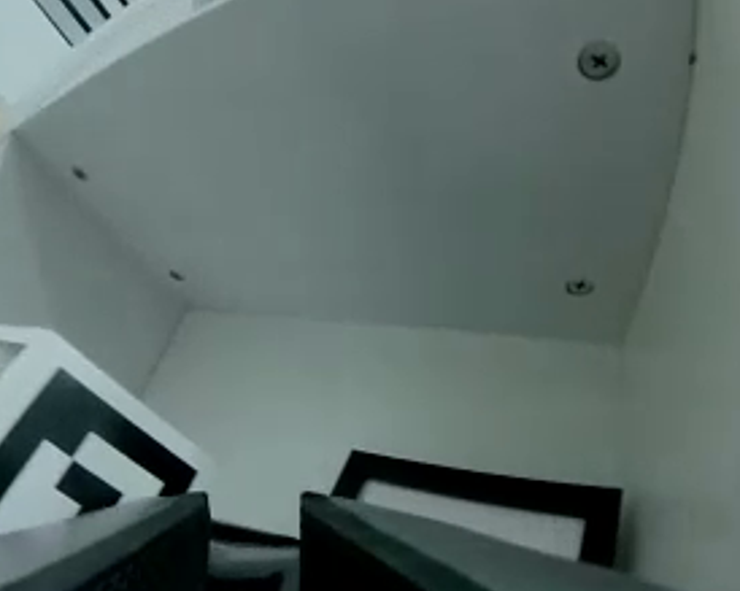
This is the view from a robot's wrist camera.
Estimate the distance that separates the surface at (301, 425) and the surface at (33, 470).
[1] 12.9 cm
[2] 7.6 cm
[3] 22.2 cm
3
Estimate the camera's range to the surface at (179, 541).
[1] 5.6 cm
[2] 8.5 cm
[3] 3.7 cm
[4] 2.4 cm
2
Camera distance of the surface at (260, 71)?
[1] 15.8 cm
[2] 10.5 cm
1
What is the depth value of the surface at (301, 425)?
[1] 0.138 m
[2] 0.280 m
2
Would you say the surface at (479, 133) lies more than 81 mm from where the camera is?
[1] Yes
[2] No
1
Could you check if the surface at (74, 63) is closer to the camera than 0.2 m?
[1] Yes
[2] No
2
